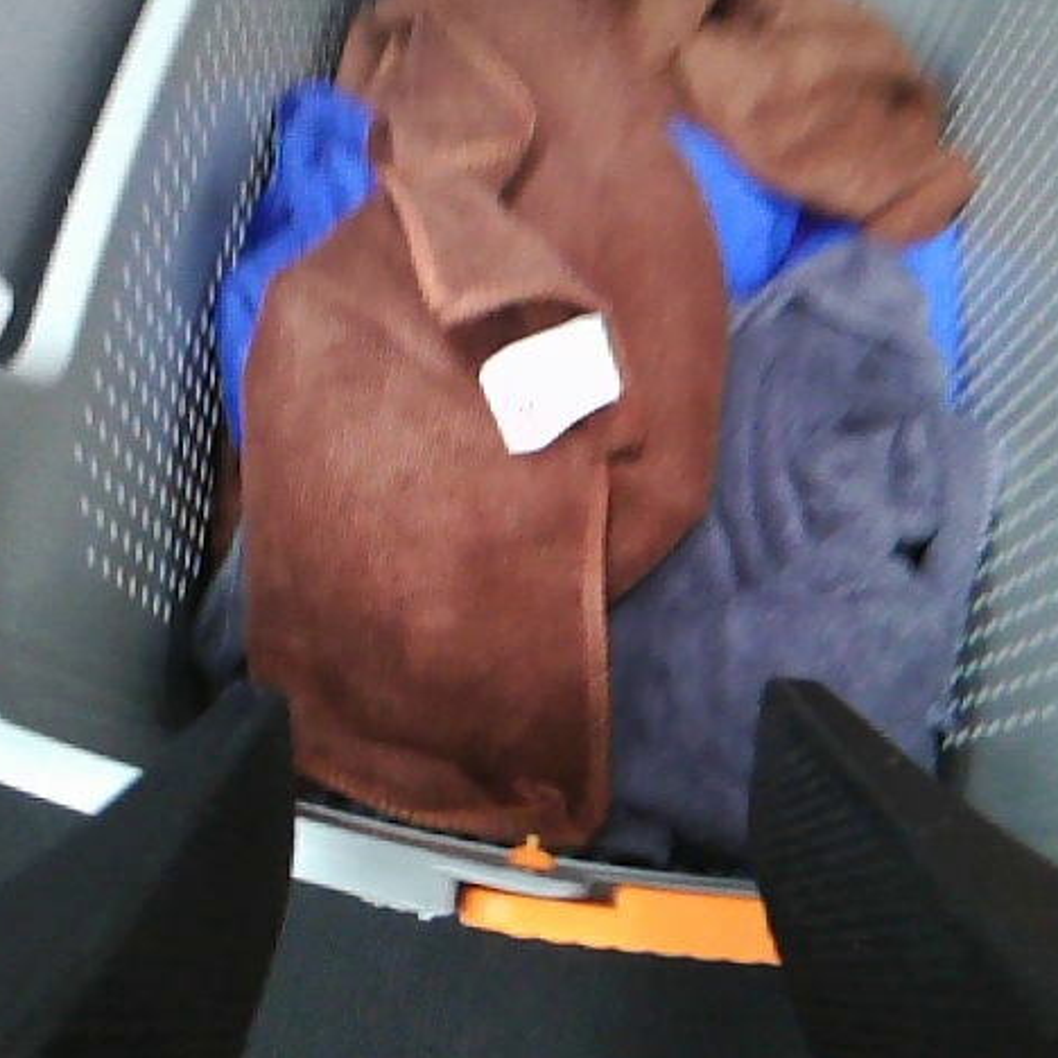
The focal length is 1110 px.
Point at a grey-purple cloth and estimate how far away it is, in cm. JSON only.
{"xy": [817, 566], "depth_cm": 31.9}
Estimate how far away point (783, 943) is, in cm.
11.1
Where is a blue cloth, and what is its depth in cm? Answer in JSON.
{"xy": [308, 193], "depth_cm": 37.5}
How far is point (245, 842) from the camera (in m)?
0.101
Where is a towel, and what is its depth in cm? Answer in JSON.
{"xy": [457, 498], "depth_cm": 30.2}
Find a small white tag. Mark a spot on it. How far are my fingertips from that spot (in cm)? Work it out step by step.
Where the fingertips would meet: at (517, 762), depth ≈ 12.1 cm
Small white tag: at (550, 385), depth ≈ 29.0 cm
Ahead = object depth − fingertip depth = 29.0 − 12.1 = 16.9 cm
Right of the fingertips ≈ 0.9 cm
Down from the fingertips ≈ -5.4 cm
Straight-line distance = √(ahead² + right² + down²) = √(16.9² + 0.9² + (-5.4)²) = 17.8 cm
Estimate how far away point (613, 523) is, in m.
0.309
